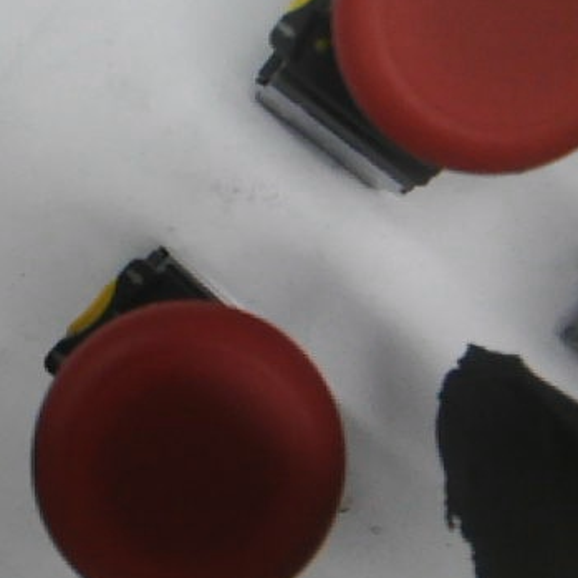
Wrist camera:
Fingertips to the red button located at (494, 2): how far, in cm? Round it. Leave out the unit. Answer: 7
